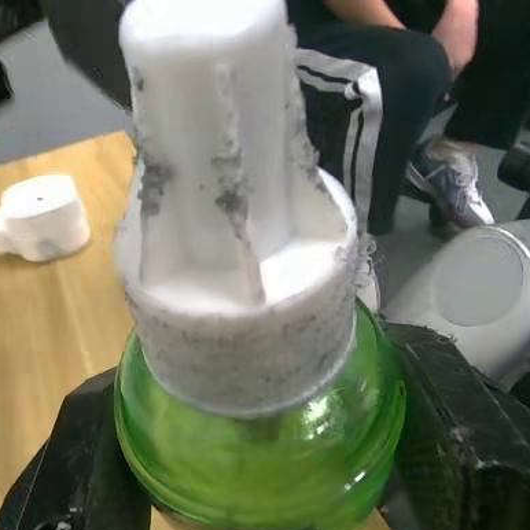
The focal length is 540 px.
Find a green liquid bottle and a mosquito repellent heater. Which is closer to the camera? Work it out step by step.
Green liquid bottle: pixel (257, 455), depth: about 6.4 cm
Mosquito repellent heater: pixel (39, 219), depth: about 39.0 cm
Compare the depths: 6.4 < 39.0
Answer: green liquid bottle
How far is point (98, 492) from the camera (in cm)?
6.4
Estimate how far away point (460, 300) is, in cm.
30.5
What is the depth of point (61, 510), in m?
0.061
